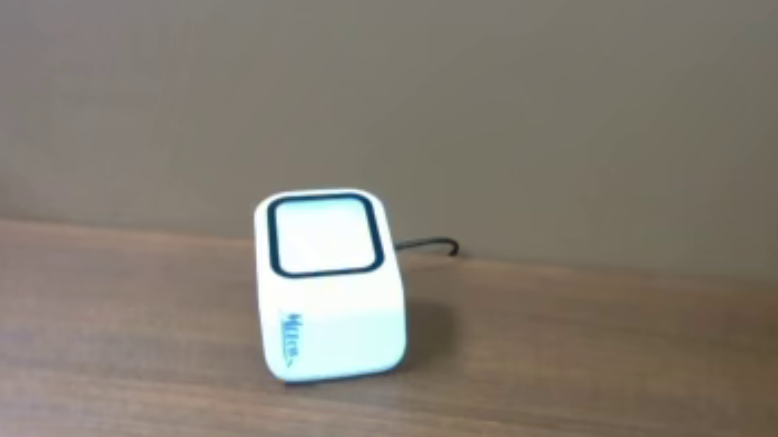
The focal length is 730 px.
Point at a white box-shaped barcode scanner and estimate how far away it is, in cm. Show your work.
Pixel: (328, 273)
Endpoints: (259, 290), (399, 277)
Size in the image = √((399 − 259)² + (290 − 277)²) = 141 px
Real size ≈ 8.5 cm
Depth = focal length × real size ÷ size in the image = 730 × 8.5 ÷ 141 = 44.0 cm
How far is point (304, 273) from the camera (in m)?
0.450
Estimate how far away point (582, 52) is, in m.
0.552
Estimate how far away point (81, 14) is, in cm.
59.1
